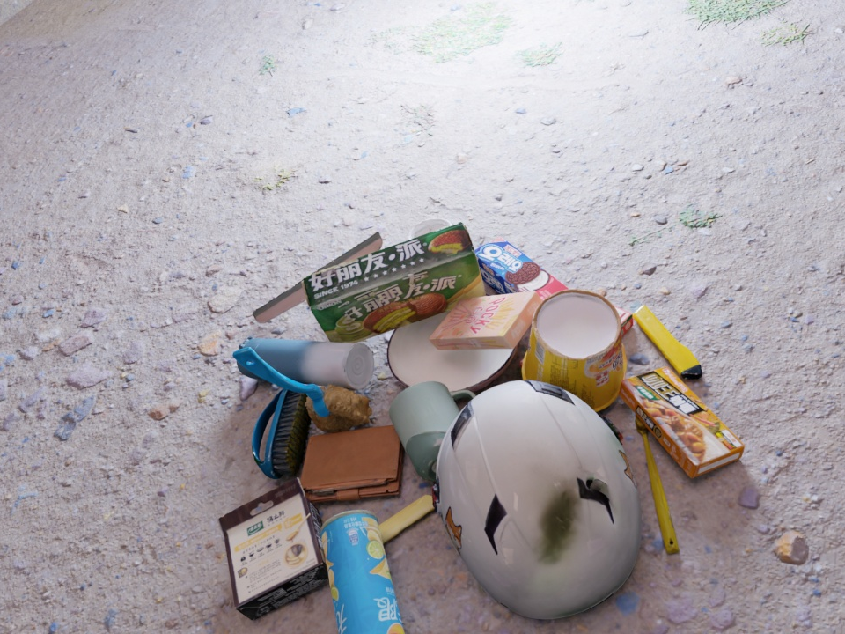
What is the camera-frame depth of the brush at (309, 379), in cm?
101.9
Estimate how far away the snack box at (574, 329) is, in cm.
111.5
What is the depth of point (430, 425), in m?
0.984
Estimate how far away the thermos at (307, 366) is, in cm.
115.4
